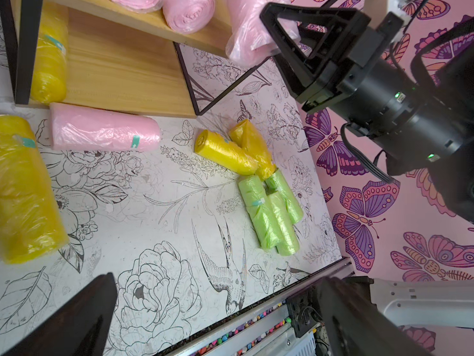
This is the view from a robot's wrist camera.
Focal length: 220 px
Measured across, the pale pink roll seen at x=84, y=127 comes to 5.1 centimeters.
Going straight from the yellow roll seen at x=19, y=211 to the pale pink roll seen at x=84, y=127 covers 11.1 centimeters.
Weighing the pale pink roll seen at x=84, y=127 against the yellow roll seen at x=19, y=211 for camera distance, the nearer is the yellow roll.
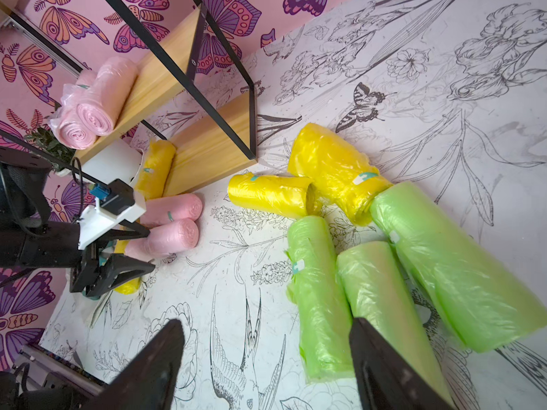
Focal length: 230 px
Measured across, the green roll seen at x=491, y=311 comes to 5.3 centimeters.
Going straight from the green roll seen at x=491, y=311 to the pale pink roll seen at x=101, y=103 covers 46.7 centimeters.
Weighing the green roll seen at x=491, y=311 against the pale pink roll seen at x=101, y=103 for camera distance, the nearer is the green roll.
